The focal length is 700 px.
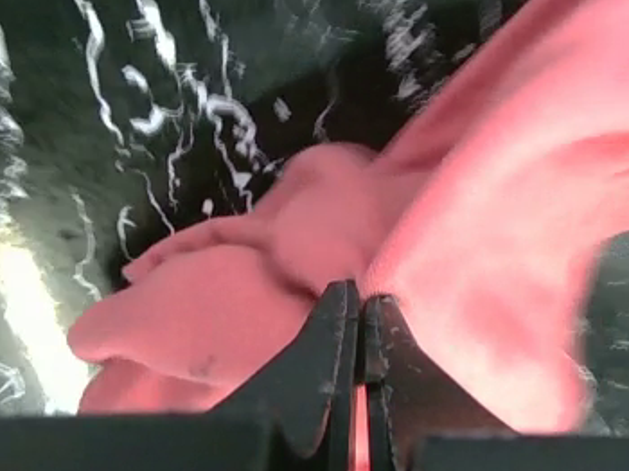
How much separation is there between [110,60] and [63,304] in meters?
0.115

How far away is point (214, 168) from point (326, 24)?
0.090 meters

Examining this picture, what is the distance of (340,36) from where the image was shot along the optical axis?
347mm

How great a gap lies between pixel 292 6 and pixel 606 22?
0.486ft

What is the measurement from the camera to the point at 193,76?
1.096 feet

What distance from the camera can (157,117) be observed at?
0.334 metres

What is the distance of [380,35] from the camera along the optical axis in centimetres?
35.1

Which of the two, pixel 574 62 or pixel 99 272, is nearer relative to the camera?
pixel 574 62

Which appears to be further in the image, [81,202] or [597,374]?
[597,374]

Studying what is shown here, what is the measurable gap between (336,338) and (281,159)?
250mm

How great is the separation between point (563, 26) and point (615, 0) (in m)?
0.023

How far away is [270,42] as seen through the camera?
0.340 m

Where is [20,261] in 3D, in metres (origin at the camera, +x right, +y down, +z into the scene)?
(-0.133, 0.011, 0.331)

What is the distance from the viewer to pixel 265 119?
34.5 centimetres

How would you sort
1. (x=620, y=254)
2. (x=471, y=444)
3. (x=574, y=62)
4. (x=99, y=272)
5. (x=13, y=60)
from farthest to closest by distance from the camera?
1. (x=620, y=254)
2. (x=99, y=272)
3. (x=13, y=60)
4. (x=574, y=62)
5. (x=471, y=444)

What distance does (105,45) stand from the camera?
323mm

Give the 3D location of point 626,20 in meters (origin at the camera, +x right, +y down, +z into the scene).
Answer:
(0.126, -0.087, 0.270)

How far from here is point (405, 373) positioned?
0.092 meters

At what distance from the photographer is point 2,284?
330mm

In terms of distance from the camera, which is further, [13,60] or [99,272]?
[99,272]

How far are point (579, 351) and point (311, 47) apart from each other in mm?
237

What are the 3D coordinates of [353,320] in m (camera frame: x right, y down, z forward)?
(0.007, 0.014, 0.116)

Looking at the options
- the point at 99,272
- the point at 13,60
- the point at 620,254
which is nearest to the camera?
the point at 13,60
